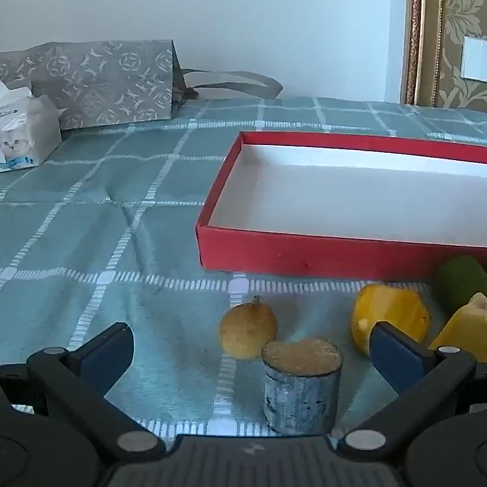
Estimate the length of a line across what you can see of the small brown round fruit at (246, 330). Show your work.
Actual size ≈ 3.1 cm
Opposite edges: (220, 344), (275, 317)
Apparent size = √((275 - 220)² + (344 - 317)²) = 61 px
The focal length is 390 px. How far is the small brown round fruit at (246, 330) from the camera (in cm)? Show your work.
Distance from the camera = focal length × actual size / apparent size = 390 × 3.1 / 61 = 19.8 cm
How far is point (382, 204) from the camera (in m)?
0.325
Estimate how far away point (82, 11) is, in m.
0.693
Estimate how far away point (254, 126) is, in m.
0.503
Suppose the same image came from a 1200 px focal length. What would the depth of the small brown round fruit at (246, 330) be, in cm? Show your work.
Distance from the camera = focal length × actual size / apparent size = 1200 × 3.1 / 61 = 61.0 cm
